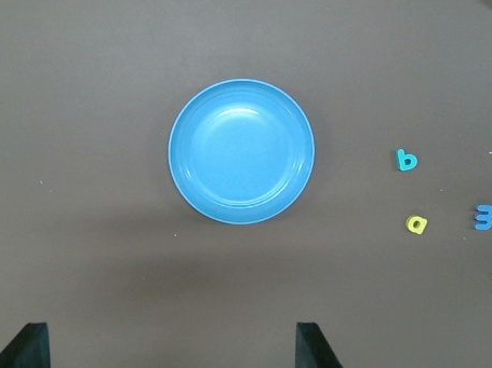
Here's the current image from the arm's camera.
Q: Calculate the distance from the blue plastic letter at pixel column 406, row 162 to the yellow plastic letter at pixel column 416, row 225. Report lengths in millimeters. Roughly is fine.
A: About 95mm.
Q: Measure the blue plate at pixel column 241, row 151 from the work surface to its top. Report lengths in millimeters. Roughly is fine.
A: I'd say 20mm.
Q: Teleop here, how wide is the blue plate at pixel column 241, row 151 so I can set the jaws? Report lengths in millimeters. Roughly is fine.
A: Maybe 196mm.
